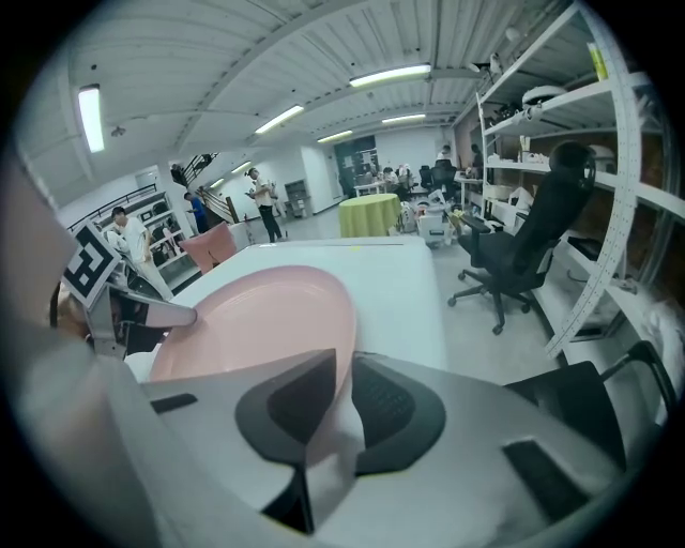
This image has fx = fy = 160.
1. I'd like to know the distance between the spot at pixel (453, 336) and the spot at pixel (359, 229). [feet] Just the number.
3.8
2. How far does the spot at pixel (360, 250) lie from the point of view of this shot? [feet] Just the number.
1.1
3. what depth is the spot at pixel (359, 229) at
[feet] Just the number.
4.8
